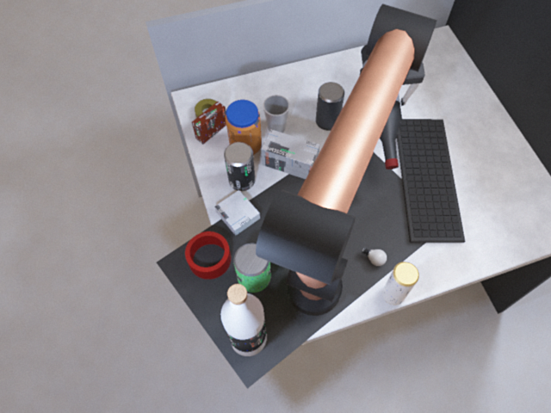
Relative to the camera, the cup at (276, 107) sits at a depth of 4.2 feet.
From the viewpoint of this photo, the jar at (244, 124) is 3.8 feet away.
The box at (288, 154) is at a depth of 3.9 feet.
